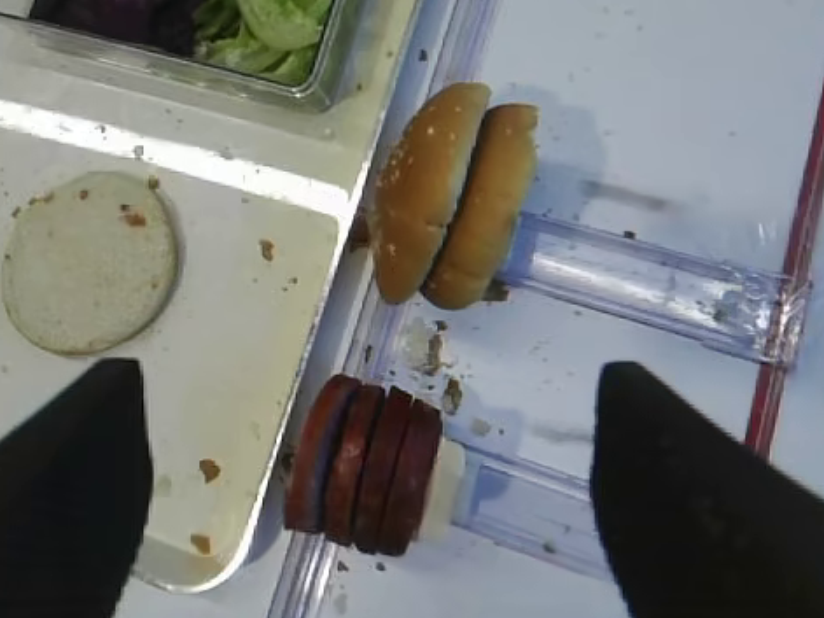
In the direction the gripper is pointing, how far off is the meat patties @ (368, 454)? Use centimetres. Answer in a sentence.
Answer:
The gripper's remaining advance to be level with the meat patties @ (368, 454) is 17.3 centimeters.
What's the left-right and up-down distance between where the gripper is pointing and the meat patties @ (368, 454)? Use centimetres. Answer in a sentence.
Answer:
Lining the jaws up with the meat patties @ (368, 454) requires a translation of 0.0 centimeters left and 14.4 centimeters down.
